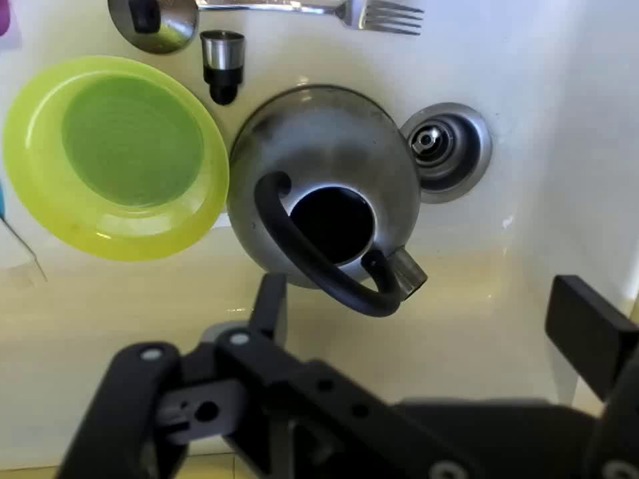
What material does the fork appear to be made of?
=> The fork appears to be made of metal.
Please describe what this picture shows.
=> The picture shows a view from above of a white sink holding a metal kettle with a black handle, a yellow-green dish, a fork and other small items, with black gripper parts in the foreground.
I'd like the distance from the camera to the spot seen at (153, 24). Measure in centimeters. Answer in JSON.
=> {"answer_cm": 40.9}
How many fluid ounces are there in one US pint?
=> 16 US fluid ounces
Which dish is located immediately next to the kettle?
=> The yellow-green dish
